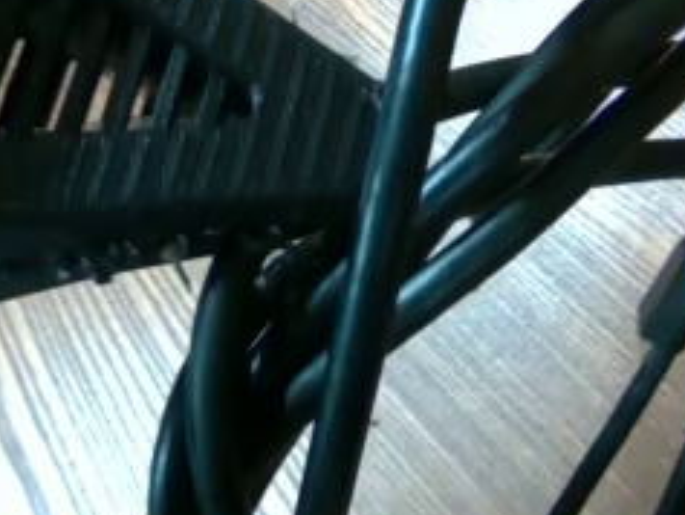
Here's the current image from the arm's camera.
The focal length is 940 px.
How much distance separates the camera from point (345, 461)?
9.6 cm

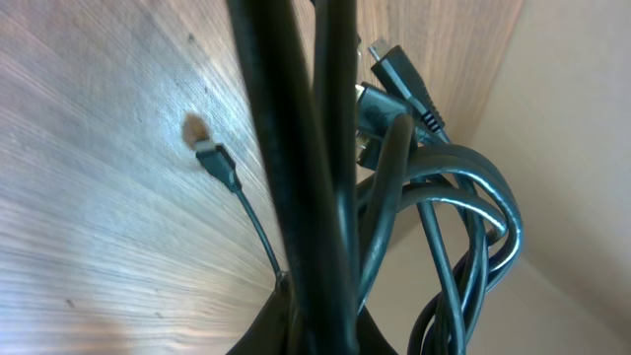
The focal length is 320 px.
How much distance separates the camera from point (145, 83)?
17.8 cm

